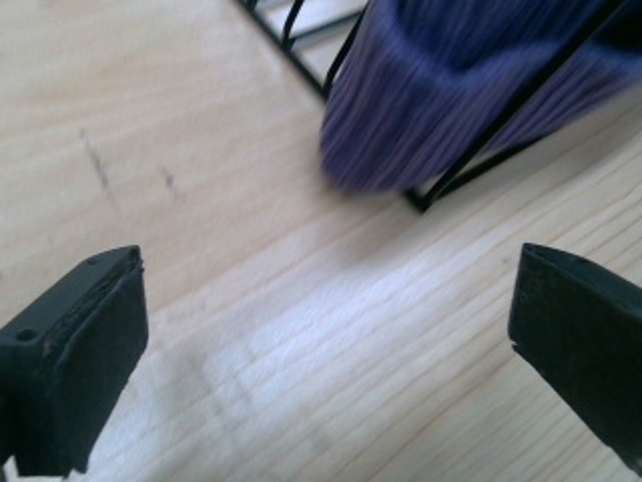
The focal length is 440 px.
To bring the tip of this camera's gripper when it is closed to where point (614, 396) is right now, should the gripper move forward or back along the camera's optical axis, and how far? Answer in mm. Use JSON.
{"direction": "back", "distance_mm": 39}

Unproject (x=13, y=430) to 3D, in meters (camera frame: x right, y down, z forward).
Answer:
(-0.045, 0.028, 0.059)

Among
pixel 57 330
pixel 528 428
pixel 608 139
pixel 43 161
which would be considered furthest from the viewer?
pixel 608 139

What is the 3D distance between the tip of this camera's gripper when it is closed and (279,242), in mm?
41

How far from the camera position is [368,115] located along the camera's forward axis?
4.88 inches

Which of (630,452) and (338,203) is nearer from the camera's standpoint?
(630,452)

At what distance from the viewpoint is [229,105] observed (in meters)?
0.176

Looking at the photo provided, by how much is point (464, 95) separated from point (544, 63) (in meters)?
0.028

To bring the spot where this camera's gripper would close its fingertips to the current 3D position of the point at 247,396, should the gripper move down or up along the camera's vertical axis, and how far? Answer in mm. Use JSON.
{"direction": "down", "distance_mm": 39}

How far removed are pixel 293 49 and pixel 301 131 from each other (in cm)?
4.6

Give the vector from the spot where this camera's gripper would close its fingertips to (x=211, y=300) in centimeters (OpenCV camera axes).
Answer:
(-3.5, 1.2, 2.6)

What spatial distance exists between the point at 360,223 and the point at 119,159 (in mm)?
94

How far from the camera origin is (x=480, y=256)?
0.521 ft

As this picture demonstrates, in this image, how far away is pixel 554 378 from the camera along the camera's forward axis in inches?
3.47

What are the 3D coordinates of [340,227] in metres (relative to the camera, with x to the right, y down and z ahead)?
(0.006, -0.005, 0.157)

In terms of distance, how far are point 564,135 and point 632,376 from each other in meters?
0.143

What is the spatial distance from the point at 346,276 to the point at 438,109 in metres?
0.061

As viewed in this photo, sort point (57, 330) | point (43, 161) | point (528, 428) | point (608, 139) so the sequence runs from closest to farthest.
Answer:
1. point (57, 330)
2. point (528, 428)
3. point (43, 161)
4. point (608, 139)

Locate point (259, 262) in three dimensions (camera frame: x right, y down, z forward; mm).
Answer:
(-21, 7, 148)

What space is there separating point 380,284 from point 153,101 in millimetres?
116

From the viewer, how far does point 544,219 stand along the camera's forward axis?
169 mm

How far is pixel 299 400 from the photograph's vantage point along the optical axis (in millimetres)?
130

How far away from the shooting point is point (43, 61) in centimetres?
17.7

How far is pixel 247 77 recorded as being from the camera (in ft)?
0.603

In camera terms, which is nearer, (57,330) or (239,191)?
(57,330)

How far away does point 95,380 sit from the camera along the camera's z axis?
0.071 meters

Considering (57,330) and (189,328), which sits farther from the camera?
(189,328)
